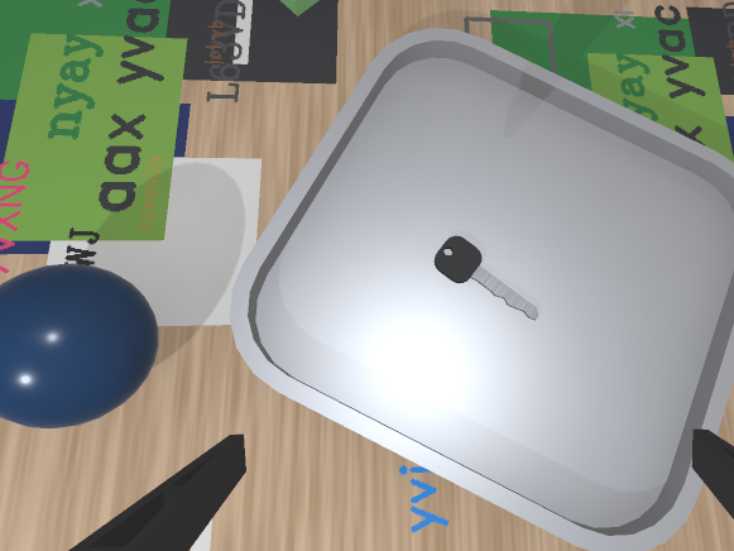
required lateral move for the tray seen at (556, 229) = right
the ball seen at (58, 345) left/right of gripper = left
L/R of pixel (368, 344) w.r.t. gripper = left
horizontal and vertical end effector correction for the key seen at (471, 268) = right 4 mm; up 21 mm
